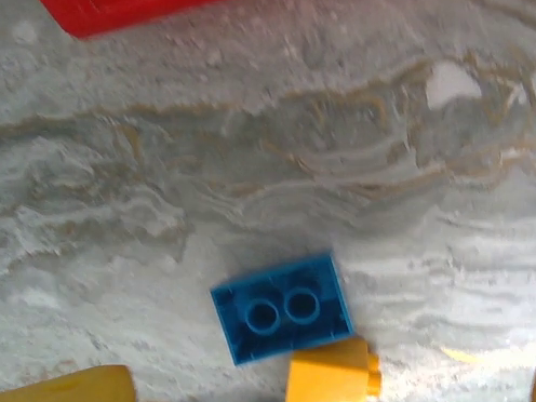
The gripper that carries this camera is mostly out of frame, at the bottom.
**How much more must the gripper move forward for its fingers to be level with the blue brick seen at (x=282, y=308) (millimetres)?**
70

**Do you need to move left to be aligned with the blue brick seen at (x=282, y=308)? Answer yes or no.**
yes

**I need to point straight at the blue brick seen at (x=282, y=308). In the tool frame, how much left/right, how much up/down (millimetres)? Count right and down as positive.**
(-19, 30)

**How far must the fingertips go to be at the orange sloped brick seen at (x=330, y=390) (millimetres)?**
64

